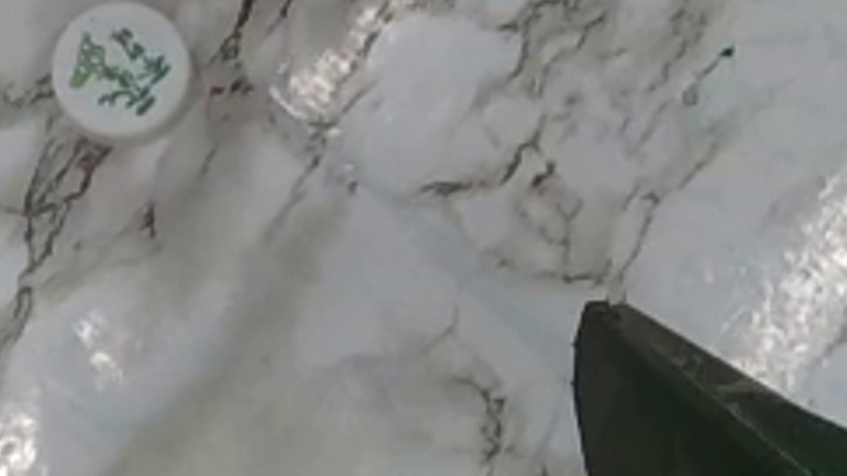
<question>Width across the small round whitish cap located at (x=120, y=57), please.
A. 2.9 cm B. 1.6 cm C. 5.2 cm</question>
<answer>A.</answer>
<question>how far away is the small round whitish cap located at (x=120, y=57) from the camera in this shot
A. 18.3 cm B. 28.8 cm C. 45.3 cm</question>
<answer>B.</answer>
